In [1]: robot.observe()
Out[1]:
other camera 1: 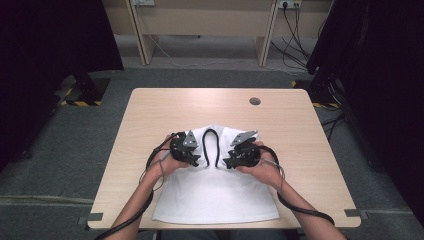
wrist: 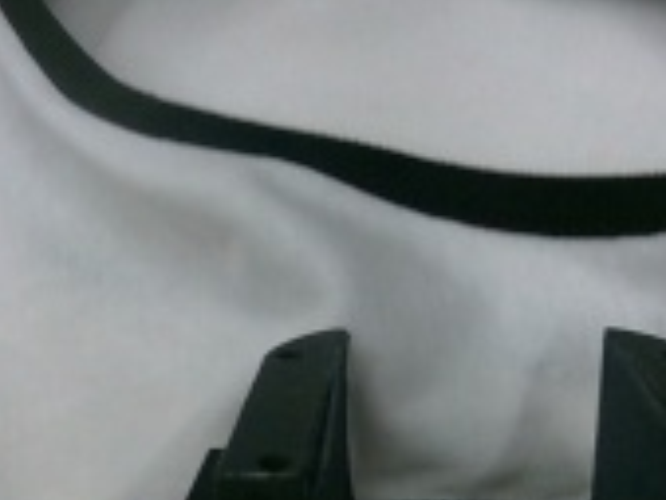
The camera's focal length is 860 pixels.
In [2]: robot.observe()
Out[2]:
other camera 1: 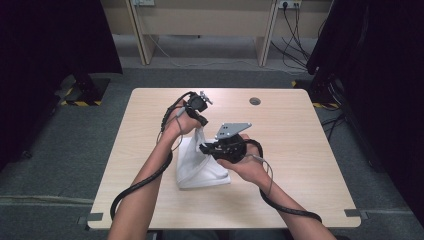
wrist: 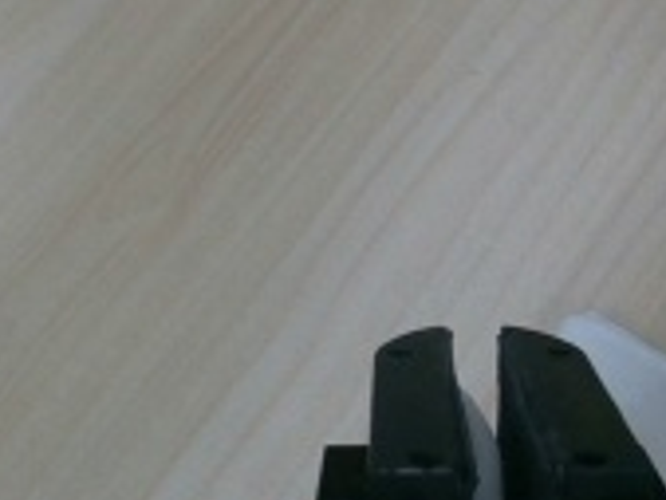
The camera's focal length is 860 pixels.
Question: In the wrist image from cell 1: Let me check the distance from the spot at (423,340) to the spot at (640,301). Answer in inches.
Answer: 1.1 in.

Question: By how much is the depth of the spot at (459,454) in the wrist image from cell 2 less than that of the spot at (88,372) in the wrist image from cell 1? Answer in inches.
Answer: 1.9 in.

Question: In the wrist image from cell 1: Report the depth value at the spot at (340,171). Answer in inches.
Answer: 5.0 in.

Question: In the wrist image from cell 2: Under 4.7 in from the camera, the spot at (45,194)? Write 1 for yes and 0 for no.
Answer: 0

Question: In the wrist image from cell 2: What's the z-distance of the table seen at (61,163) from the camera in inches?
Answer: 10.6 in.

